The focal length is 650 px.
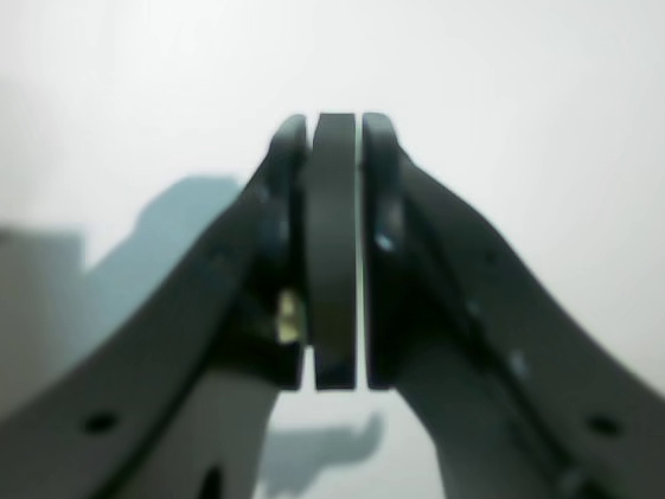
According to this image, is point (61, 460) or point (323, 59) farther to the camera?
point (323, 59)

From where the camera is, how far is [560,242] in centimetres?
23.9

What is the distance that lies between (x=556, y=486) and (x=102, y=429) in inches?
1.62

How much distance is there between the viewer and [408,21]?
0.655 feet

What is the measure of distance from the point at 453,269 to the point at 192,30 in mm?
129

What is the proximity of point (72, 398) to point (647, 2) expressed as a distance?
0.812 feet

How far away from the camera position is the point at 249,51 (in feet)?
0.607

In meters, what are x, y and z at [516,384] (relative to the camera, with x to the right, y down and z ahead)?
(0.018, 0.013, 0.063)

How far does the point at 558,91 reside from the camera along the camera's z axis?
0.740 feet

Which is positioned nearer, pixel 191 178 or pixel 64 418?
pixel 64 418

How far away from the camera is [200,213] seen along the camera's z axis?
18.9cm

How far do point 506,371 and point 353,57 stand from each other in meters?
0.149

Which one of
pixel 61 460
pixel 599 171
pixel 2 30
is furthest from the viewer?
pixel 599 171

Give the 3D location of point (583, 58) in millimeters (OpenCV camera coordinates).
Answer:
(93, -70, 227)

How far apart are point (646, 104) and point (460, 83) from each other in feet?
0.283

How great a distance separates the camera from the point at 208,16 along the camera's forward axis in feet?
0.587

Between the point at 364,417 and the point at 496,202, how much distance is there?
0.282 feet

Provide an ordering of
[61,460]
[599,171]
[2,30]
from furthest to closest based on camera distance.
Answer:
1. [599,171]
2. [2,30]
3. [61,460]

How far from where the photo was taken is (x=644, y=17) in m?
0.233

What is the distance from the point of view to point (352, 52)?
0.641 feet

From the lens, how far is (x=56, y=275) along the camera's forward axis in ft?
0.586

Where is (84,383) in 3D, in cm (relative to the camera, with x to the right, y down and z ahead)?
(-2.4, 1.3, 6.8)
